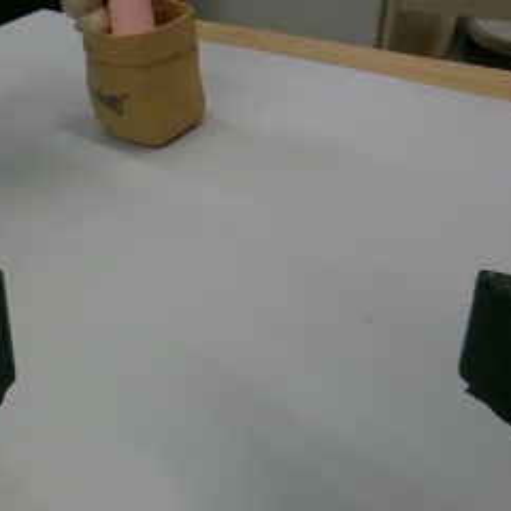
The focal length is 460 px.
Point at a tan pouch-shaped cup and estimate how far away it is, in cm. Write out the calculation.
Position in the image: (145, 86)
Endpoints: (87, 82), (199, 68)
Apparent size = √((199 − 87)² + (82 − 68)²) = 113 px
Physical size ≈ 7.5 cm
Depth = focal length × physical size ÷ apparent size = 460 × 7.5 ÷ 113 = 30.5 cm
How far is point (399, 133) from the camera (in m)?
0.298
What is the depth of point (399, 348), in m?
0.184
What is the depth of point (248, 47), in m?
0.479
